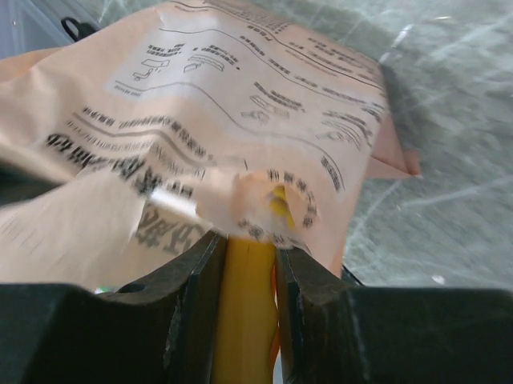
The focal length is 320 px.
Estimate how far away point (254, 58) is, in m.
0.18
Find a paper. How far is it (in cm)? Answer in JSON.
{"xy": [218, 102], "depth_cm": 15.4}
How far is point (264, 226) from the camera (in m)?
0.13
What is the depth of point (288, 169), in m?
0.14
